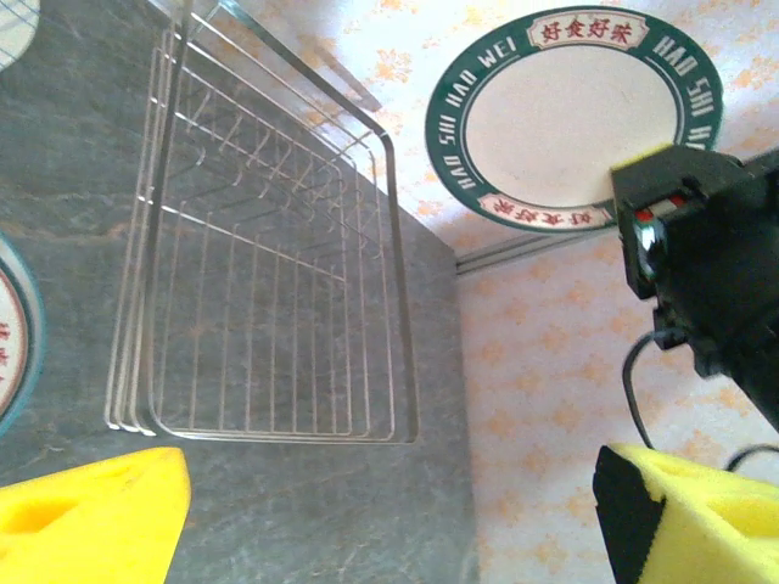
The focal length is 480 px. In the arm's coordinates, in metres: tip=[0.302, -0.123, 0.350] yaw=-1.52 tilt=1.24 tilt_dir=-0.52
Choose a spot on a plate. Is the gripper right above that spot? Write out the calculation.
Plate: pixel (564, 94)
Going straight down, the gripper lands: left of the picture
Offset right in the picture ≈ 0.180 m
Offset up in the picture ≈ 0.261 m
Picture right, in the arm's axes = (cos(yaw), sin(yaw)) = (cos(-1.52), sin(-1.52)) = (0.051, -0.999)
Picture up, in the arm's axes = (-sin(yaw), cos(yaw)) = (0.999, 0.051)
Move = offset right × picture right + offset up × picture up = 0.180 × (0.051, -0.999) + 0.261 × (0.999, 0.051) = (0.270, -0.167) m
New position = tip + move = (0.302, -0.123) + (0.270, -0.167) = (0.572, -0.290) m
Distance to move = √(0.270² + (-0.167)²) = 0.317 m
Lined up (within 0.02 m)? 0.317 ≥ 0.02, so no
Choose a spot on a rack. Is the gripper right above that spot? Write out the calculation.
Rack: pixel (263, 329)
Going straight down, the gripper lands: left of the picture
Offset right in the picture ≈ 0.243 m
Offset up in the picture ≈ 0.190 m
Picture right, in the arm's axes = (cos(yaw), sin(yaw)) = (cos(-1.52), sin(-1.52)) = (0.051, -0.999)
Picture up, in the arm's axes = (-sin(yaw), cos(yaw)) = (0.999, 0.051)
Move = offset right × picture right + offset up × picture up = 0.243 × (0.051, -0.999) + 0.190 × (0.999, 0.051) = (0.202, -0.233) m
New position = tip + move = (0.302, -0.123) + (0.202, -0.233) = (0.504, -0.356) m
Distance to move = √(0.202² + (-0.233)²) = 0.308 m
Lined up (within 0.02 m)? 0.308 ≥ 0.02, so no
